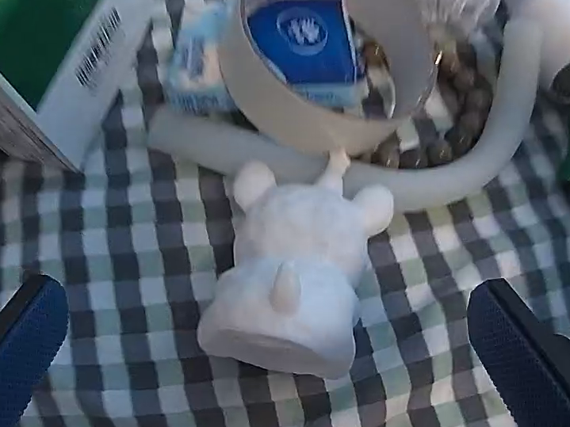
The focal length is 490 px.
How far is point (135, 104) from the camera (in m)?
0.202
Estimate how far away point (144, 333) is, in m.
0.153
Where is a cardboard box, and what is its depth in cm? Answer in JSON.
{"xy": [18, 33], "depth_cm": 13.8}
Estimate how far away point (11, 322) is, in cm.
8.2
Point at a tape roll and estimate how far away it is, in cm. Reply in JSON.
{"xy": [380, 8], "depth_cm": 19.7}
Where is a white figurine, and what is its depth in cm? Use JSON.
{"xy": [283, 309], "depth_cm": 12.0}
